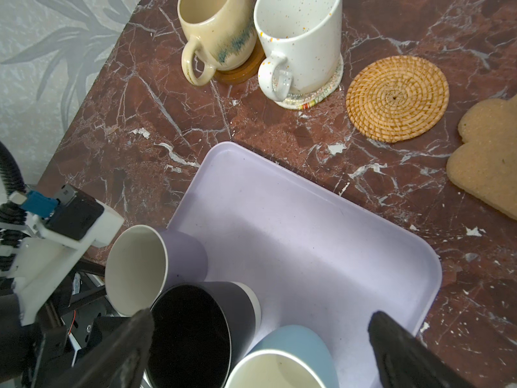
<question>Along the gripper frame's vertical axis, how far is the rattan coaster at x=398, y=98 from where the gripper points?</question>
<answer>The up/down offset of the rattan coaster at x=398, y=98 from the tool axis, in the tool frame, is 0.067 m up.</answer>
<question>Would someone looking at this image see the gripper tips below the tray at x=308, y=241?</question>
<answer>Yes.</answer>
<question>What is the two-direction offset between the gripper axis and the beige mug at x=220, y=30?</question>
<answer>To line the gripper up with the beige mug at x=220, y=30 in its own frame, it should move 0.042 m left and 0.137 m up.</answer>
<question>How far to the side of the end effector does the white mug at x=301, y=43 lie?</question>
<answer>Maybe 0.047 m right.</answer>
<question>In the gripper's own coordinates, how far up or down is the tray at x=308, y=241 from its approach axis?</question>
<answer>The TCP, moving up or down in the gripper frame to center on the tray at x=308, y=241, needs to go 0.078 m down.</answer>
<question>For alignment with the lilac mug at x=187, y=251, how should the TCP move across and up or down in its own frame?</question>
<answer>In the gripper's frame, pointing the fingers straight at the lilac mug at x=187, y=251 calls for a shift of 0.081 m left and 0.087 m down.</answer>
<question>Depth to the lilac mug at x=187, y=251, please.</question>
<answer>It's about 0.262 m away.</answer>
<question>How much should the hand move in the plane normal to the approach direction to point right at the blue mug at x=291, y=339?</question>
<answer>To center the blue mug at x=291, y=339 on the tool axis, the gripper moves 0.030 m right and 0.091 m down.</answer>
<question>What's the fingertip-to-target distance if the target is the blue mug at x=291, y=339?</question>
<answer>Around 0.107 m to the blue mug at x=291, y=339.</answer>
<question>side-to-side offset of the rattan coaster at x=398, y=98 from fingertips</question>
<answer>Around 0.173 m right.</answer>
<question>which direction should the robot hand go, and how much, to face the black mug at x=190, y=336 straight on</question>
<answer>Go 0.070 m left and 0.146 m down.</answer>
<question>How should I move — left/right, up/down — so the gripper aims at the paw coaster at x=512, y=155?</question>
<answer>0.252 m right and 0.025 m up in the end effector's frame.</answer>
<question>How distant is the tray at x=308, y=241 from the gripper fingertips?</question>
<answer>Approximately 0.181 m.</answer>
